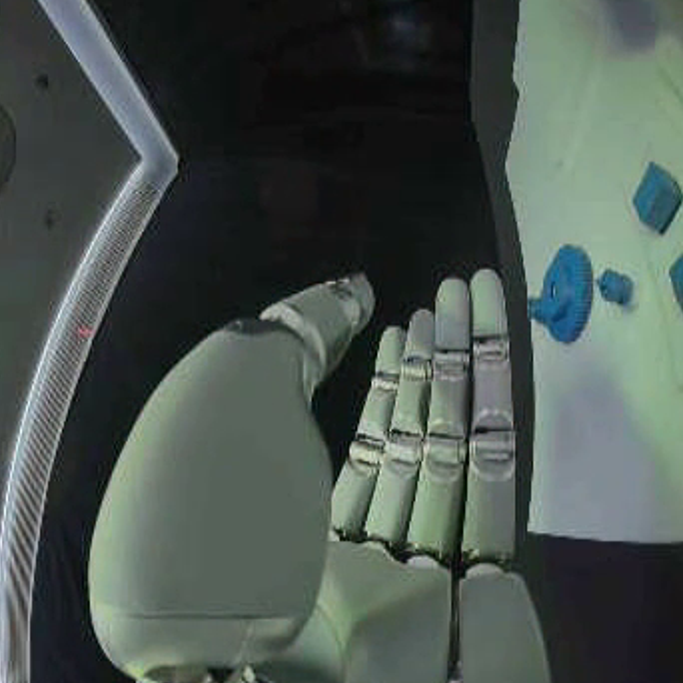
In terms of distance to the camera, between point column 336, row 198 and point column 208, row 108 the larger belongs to point column 208, row 108.
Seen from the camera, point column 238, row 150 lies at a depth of 1.166 m.
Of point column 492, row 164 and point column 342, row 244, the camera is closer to point column 492, row 164.
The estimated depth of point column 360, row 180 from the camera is 0.916 m.
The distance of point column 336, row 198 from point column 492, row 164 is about 0.601 m.
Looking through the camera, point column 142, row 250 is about 1.101 m away.
